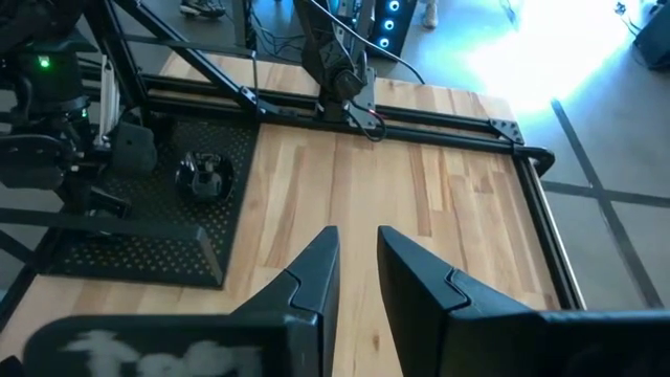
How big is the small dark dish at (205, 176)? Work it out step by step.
True size ≈ 8.4 cm
Opposite edges: (176, 174), (233, 180)
Apparent size = √((233 − 176)² + (180 − 174)²) = 57 px
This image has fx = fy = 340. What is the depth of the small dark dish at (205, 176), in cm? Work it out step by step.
Depth = focal length × true size ÷ apparent size = 340 × 8.4 ÷ 57 = 50.1 cm
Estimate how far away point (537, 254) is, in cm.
54.5
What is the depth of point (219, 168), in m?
0.53
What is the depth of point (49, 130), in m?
0.34
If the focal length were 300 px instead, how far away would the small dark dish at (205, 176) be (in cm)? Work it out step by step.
Depth = focal length × true size ÷ apparent size = 300 × 8.4 ÷ 57 = 44.2 cm
